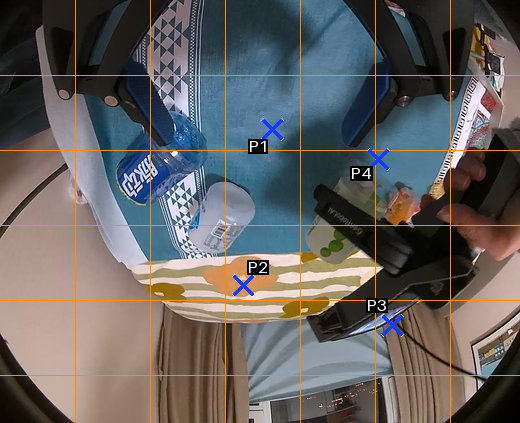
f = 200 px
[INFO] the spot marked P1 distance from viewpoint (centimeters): 20.4
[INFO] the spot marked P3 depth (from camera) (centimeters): 105.3
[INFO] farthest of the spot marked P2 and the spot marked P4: spot marked P2
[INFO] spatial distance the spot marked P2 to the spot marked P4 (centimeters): 69.6
